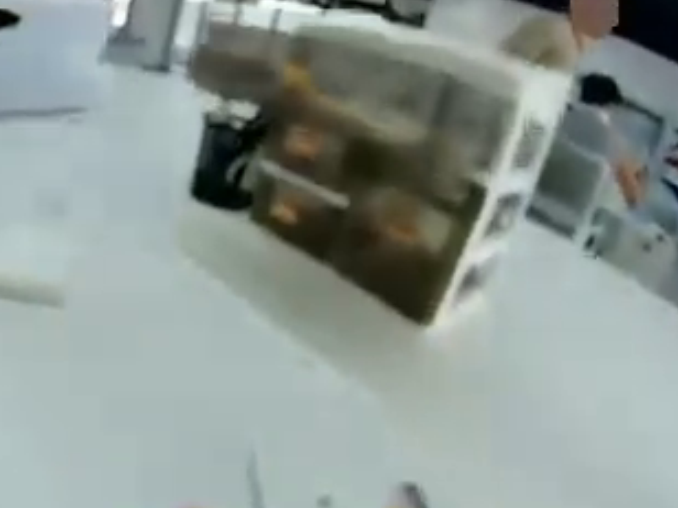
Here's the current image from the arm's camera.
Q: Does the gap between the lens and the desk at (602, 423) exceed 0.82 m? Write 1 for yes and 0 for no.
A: 0
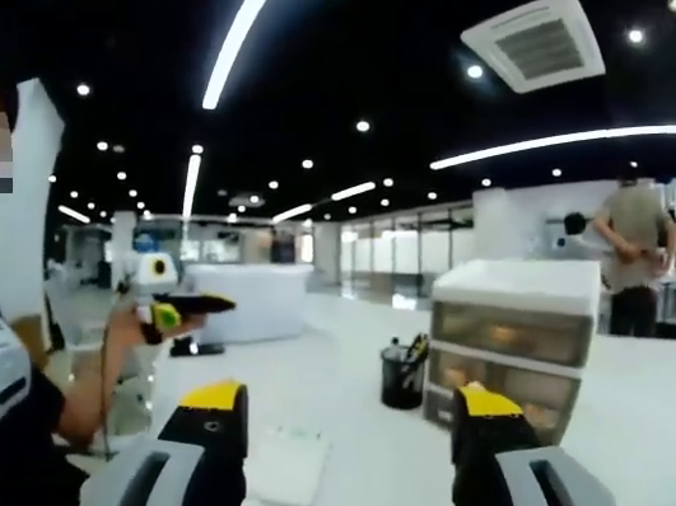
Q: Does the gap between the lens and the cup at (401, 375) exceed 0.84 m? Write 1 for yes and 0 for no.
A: 0
